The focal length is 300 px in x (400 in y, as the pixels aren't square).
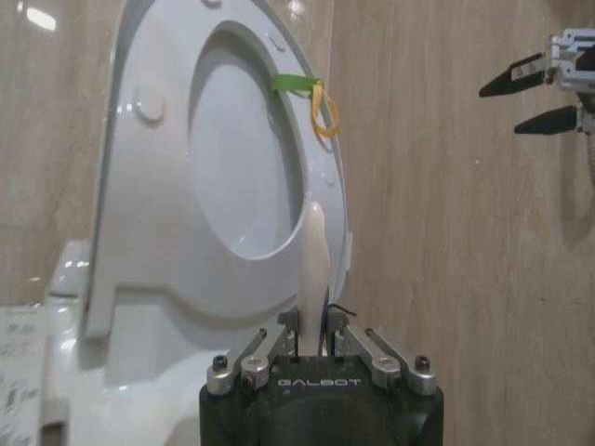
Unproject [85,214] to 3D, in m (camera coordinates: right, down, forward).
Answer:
(-0.390, -0.020, 0.548)

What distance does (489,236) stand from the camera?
0.619 metres

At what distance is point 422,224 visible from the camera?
73.9 cm

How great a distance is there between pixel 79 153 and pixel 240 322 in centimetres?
38.7

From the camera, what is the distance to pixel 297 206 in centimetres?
54.2

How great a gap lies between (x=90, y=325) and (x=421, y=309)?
0.648 metres

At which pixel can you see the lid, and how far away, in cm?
(214, 167), 47.6 cm

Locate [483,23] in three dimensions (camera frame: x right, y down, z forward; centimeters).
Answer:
(42.5, -35.5, 68.7)

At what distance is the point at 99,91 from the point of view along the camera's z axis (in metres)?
0.582

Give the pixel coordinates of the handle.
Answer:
[313, 269]

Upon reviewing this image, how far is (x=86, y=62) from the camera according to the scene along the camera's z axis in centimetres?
57.2

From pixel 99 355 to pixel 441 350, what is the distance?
64.4cm

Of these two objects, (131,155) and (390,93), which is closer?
(131,155)

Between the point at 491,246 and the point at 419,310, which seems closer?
the point at 491,246

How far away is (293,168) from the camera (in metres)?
0.551

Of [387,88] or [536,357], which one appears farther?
[387,88]

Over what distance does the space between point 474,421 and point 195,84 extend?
0.701m

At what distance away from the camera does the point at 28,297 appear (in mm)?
500

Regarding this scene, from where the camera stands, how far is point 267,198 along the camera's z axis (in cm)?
53.3
